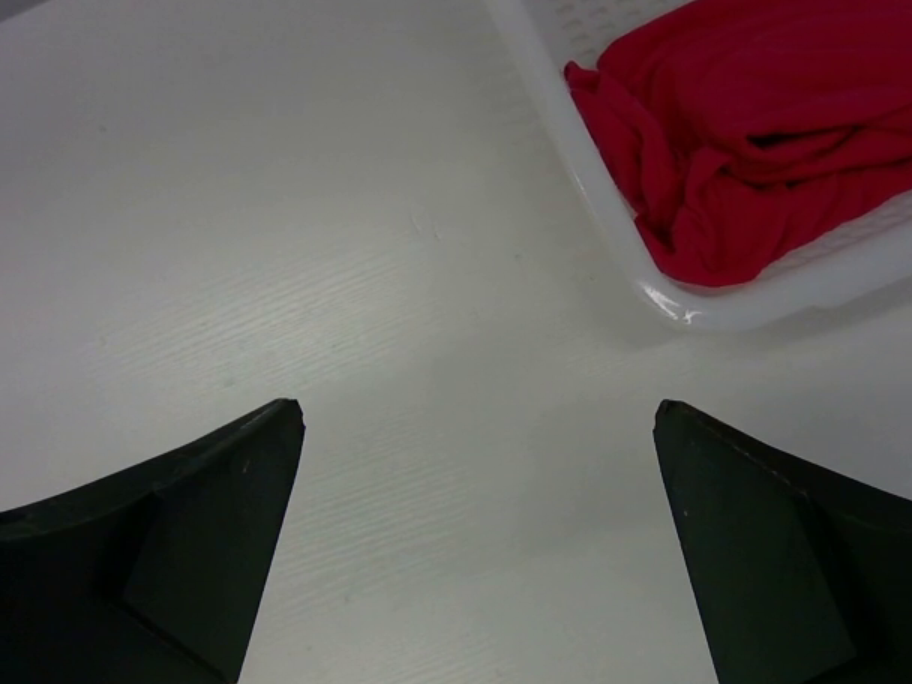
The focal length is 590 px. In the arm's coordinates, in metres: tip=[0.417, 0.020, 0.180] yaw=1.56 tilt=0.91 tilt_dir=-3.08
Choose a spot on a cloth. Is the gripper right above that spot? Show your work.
Cloth: at (788, 101)
Spot straight below the gripper: (510, 384)
Gap right in the image: about 0.119 m
Gap up in the image: about 0.117 m
Image right, in the arm's axes = (cos(yaw), sin(yaw)) = (cos(1.56), sin(1.56)) = (0.011, 1.000)
Image up, in the arm's axes = (-sin(yaw), cos(yaw)) = (-1.000, 0.011)
Move = gap right * image right + gap up * image up = 0.119 * (0.011, 1.000) + 0.117 * (-1.000, 0.011) = (-0.116, 0.120) m
Goal = tip + move = (0.417, 0.020) + (-0.116, 0.120) = (0.301, 0.140) m
Length of the move = sqrt((-0.116)^2 + 0.120^2) = 0.167 m
Lined up (within 0.02 m)? 0.167 >= 0.02, so no
